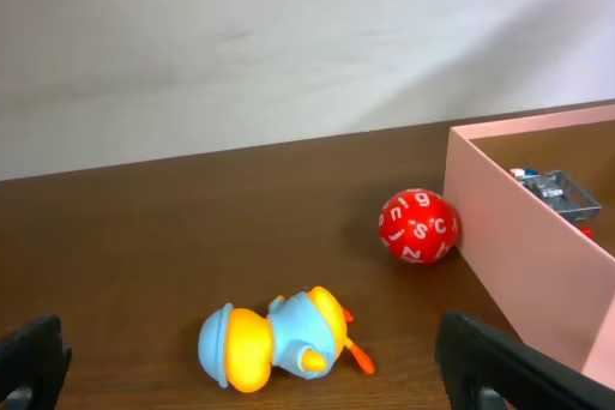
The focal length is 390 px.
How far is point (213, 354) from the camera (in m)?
0.242
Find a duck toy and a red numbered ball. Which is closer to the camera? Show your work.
Duck toy: at (295, 339), depth ~ 24.9 cm
Red numbered ball: at (417, 218), depth ~ 31.8 cm
Depths: 24.9 < 31.8
Closer: duck toy
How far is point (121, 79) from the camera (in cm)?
59.6
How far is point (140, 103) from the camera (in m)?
0.612
